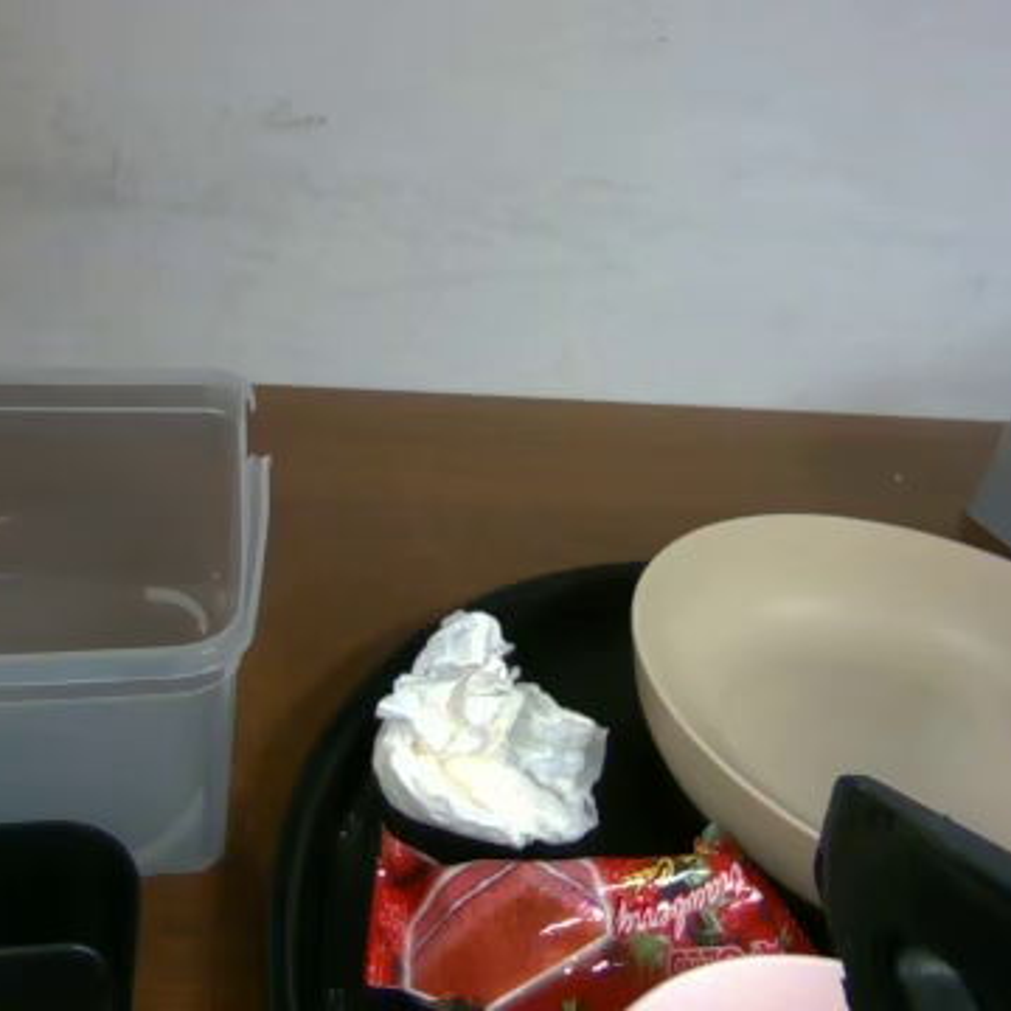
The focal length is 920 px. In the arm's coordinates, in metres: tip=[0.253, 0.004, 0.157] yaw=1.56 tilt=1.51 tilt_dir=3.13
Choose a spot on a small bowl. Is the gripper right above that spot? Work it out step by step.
Small bowl: pixel (860, 647)
Going straight down, the gripper lands: below the image
Error right in the image ≈ 0.214 m
Error up in the image ≈ 0.245 m
Image right, in the arm's axes = (cos(yaw), sin(yaw)) = (cos(1.56), sin(1.56)) = (0.011, 1.000)
Image up, in the arm's axes = (-sin(yaw), cos(yaw)) = (-1.000, 0.011)
Move = error right × image right + error up × image up = 0.214 × (0.011, 1.000) + 0.245 × (-1.000, 0.011) = (-0.243, 0.217) m
New position = tip + move = (0.253, 0.004) + (-0.243, 0.217) = (0.010, 0.221) m
Length of the move = √((-0.243)² + 0.217²) = 0.326 m
Lined up (within 0.02 m)? 0.326 ≥ 0.02, so no
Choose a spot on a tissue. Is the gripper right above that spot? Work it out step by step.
Tissue: pixel (490, 756)
Going straight down, the gripper lands: below the image
Error right in the image ≈ 0.041 m
Error up in the image ≈ 0.151 m
Image right, in the arm's axes = (cos(yaw), sin(yaw)) = (cos(1.56), sin(1.56)) = (0.011, 1.000)
Image up, in the arm's axes = (-sin(yaw), cos(yaw)) = (-1.000, 0.011)
Move = error right × image right + error up × image up = 0.041 × (0.011, 1.000) + 0.151 × (-1.000, 0.011) = (-0.151, 0.043) m
New position = tip + move = (0.253, 0.004) + (-0.151, 0.043) = (0.102, 0.047) m
Length of the move = √((-0.151)² + 0.043²) = 0.157 m
Lined up (within 0.02 m)? 0.157 ≥ 0.02, so no
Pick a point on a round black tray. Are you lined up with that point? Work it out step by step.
Round black tray: pixel (565, 613)
Going straight down, the gripper lands: below the image
Error right in the image ≈ 0.089 m
Error up in the image ≈ 0.267 m
Image right, in the arm's axes = (cos(yaw), sin(yaw)) = (cos(1.56), sin(1.56)) = (0.011, 1.000)
Image up, in the arm's axes = (-sin(yaw), cos(yaw)) = (-1.000, 0.011)
Move = error right × image right + error up × image up = 0.089 × (0.011, 1.000) + 0.267 × (-1.000, 0.011) = (-0.266, 0.092) m
New position = tip + move = (0.253, 0.004) + (-0.266, 0.092) = (-0.013, 0.096) m
Length of the move = √((-0.266)² + 0.092²) = 0.281 m
Lined up (within 0.02 m)? 0.281 ≥ 0.02, so no
